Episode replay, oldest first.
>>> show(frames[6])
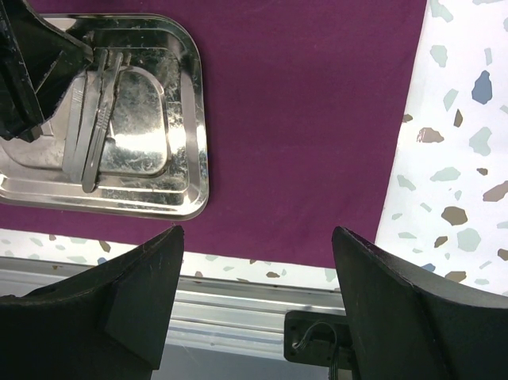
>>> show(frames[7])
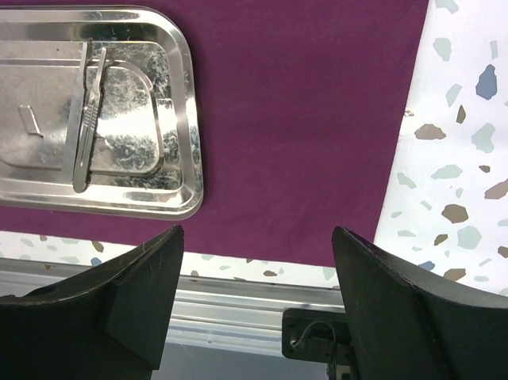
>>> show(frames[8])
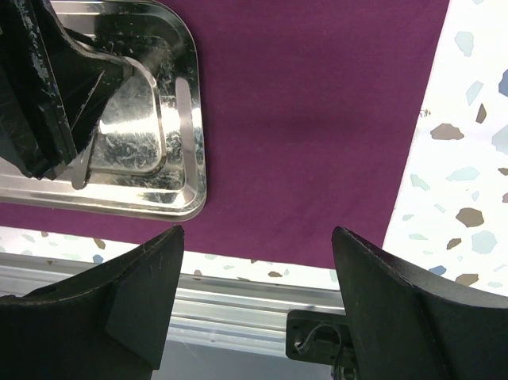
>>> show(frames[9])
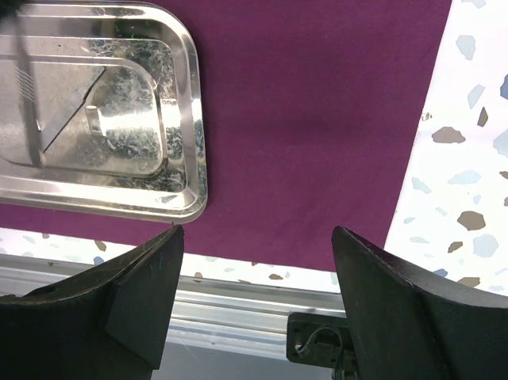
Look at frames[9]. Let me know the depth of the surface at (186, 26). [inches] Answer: Depth: 7.8 inches.
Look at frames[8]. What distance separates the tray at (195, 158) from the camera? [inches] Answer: Approximately 9.5 inches.
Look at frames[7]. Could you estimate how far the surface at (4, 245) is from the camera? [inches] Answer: I'd estimate 13.8 inches.
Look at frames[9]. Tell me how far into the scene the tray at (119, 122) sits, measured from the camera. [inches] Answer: Somewhere near 9.5 inches.
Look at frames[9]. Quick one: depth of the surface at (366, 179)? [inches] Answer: Somewhere near 9.0 inches.
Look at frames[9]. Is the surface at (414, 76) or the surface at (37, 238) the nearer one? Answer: That's the surface at (414, 76).
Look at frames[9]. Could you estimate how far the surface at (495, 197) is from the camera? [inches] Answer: Its depth is about 8.5 inches.
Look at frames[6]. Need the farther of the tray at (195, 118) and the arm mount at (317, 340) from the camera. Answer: Probably the arm mount.
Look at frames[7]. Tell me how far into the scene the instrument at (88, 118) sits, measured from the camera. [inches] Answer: Depth: 9.9 inches.
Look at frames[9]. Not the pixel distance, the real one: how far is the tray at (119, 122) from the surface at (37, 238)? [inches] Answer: Roughly 7.4 inches.
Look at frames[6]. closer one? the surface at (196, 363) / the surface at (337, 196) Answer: Should be the surface at (337, 196).
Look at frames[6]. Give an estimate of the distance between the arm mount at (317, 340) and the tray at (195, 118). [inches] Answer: My estimate is 10.1 inches.
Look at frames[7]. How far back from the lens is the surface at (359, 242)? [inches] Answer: Roughly 4.6 inches.
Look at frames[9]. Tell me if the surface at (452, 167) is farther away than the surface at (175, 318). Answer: no
